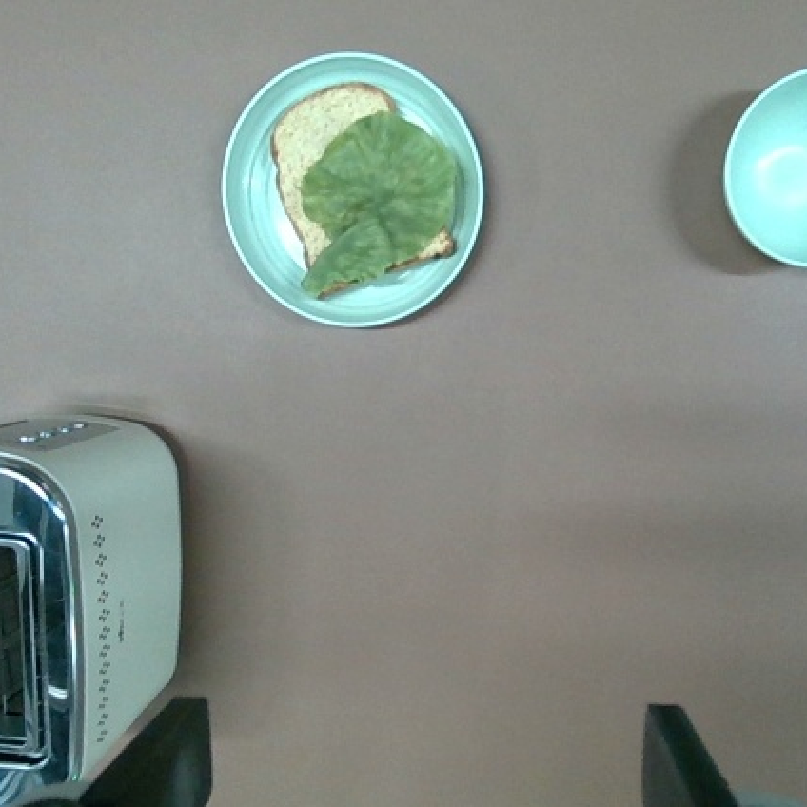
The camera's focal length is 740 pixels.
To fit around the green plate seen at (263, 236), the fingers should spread 19.8 cm.
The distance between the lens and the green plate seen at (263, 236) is 57.5 cm.
